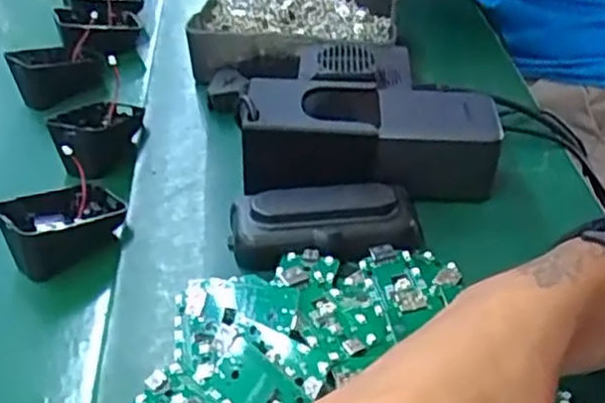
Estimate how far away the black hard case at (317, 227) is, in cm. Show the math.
Endpoints: (230, 238), (417, 217)
Physical size ~ 10.9 cm
Apparent size = sqrt((417 - 230)**2 + (238 - 217)**2) = 188 px
Focal length ~ 710 px
Distance from the camera = focal length * physical size / apparent size = 710 * 10.9 / 188 = 41.2 cm
